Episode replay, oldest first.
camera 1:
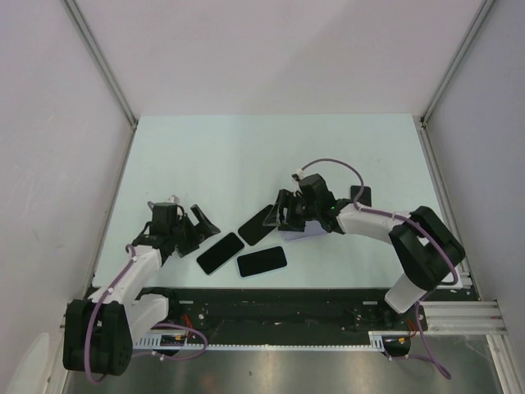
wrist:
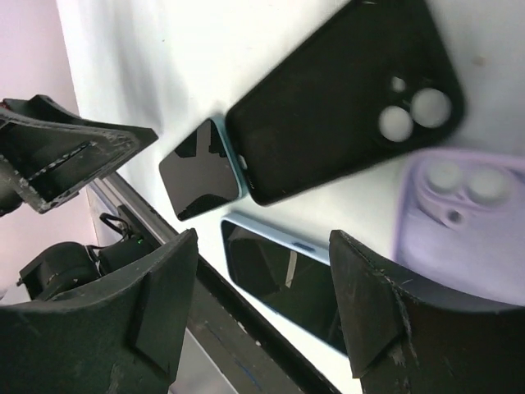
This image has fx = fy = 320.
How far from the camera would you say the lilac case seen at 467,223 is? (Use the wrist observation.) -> Around 0.145 m.
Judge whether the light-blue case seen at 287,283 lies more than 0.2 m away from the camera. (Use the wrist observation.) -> Yep
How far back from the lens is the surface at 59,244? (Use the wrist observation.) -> I'd say 0.412 m.
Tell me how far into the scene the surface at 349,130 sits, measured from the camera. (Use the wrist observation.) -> The depth is 0.173 m.
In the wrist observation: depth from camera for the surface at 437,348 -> 0.057 m or so.
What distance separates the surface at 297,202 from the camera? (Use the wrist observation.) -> 0.225 m from the camera.
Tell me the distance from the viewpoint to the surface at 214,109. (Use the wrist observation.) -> About 0.265 m.
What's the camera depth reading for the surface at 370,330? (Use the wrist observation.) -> Depth: 0.091 m.
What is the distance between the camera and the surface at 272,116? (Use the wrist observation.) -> Somewhere near 0.212 m.
